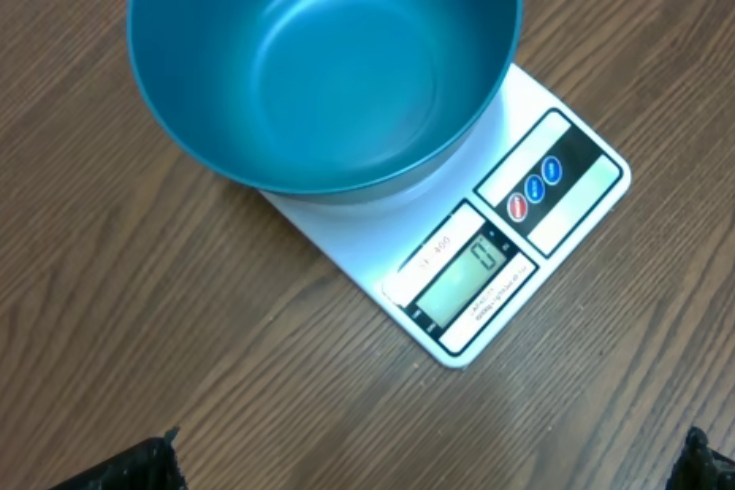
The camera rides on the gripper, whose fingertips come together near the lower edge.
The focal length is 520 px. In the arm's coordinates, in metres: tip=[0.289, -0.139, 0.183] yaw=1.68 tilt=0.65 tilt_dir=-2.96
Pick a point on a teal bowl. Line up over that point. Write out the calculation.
Teal bowl: pixel (316, 94)
Going straight down, the gripper lands at: (449, 415)
Error right in the picture ≈ -0.073 m
Error up in the picture ≈ 0.173 m
Picture right, in the arm's axes = (cos(yaw), sin(yaw)) = (cos(1.68), sin(1.68)) = (-0.109, 0.994)
Picture up, in the arm's axes = (-sin(yaw), cos(yaw)) = (-0.994, -0.109)
Move = error right * picture right + error up * picture up = -0.073 * (-0.109, 0.994) + 0.173 * (-0.994, -0.109) = (-0.164, -0.091) m
Goal = tip + move = (0.289, -0.139) + (-0.164, -0.091) = (0.125, -0.230) m
Distance to move = sqrt((-0.164)^2 + (-0.091)^2) = 0.188 m
Lined up before moving (within 0.02 m)? 0.188 >= 0.02, so no
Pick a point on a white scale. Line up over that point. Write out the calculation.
White scale: pixel (450, 248)
Going straight down, the gripper lands at: (449, 415)
Error right in the picture ≈ 0.001 m
Error up in the picture ≈ 0.089 m
Picture right, in the arm's axes = (cos(yaw), sin(yaw)) = (cos(1.68), sin(1.68)) = (-0.109, 0.994)
Picture up, in the arm's axes = (-sin(yaw), cos(yaw)) = (-0.994, -0.109)
Move = error right * picture right + error up * picture up = 0.001 * (-0.109, 0.994) + 0.089 * (-0.994, -0.109) = (-0.089, -0.009) m
Goal = tip + move = (0.289, -0.139) + (-0.089, -0.009) = (0.200, -0.148) m
Distance to move = sqrt((-0.089)^2 + (-0.009)^2) = 0.089 m
Lined up before moving (within 0.02 m)? 0.089 >= 0.02, so no
